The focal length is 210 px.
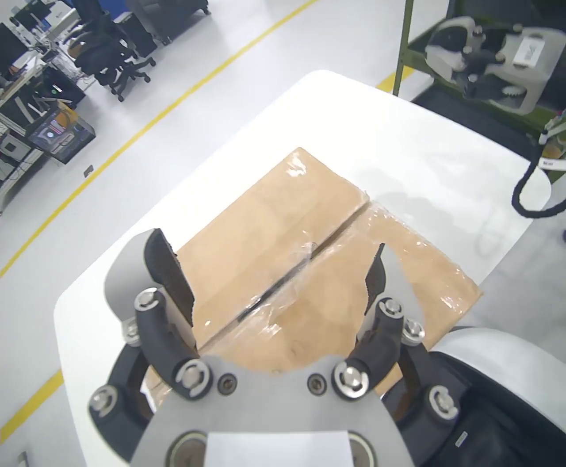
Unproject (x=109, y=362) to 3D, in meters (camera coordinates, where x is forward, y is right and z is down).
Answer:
(0.418, -0.347, 0.266)

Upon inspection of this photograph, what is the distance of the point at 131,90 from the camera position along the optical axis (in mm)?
2268

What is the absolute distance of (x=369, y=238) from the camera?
0.660ft

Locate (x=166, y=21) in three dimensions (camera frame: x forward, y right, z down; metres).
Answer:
(2.243, -1.265, -2.474)

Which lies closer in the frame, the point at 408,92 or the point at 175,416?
the point at 175,416

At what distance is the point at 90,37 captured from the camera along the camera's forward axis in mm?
1820

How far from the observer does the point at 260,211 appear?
249mm

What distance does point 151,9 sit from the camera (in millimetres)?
2093

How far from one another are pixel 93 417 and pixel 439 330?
0.209 m

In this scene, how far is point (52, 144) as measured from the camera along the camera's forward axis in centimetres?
197.6

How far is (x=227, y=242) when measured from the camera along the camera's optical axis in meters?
0.247

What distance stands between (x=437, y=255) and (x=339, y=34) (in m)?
2.184

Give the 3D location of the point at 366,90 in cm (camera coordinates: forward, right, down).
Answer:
(48.1, 21.5, -34.0)

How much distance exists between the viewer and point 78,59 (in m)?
2.015

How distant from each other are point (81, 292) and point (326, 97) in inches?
31.17

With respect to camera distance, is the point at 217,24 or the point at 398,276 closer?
the point at 398,276

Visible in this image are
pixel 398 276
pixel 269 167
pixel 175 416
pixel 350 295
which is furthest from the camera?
pixel 269 167

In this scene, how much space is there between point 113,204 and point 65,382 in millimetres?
1509

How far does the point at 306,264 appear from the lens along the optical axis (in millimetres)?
210

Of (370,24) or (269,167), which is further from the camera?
(370,24)

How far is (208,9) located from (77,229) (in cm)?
314.5

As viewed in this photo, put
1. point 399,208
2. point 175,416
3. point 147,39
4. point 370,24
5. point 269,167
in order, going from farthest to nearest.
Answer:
1. point 147,39
2. point 370,24
3. point 269,167
4. point 399,208
5. point 175,416

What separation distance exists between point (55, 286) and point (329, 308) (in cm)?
211.9
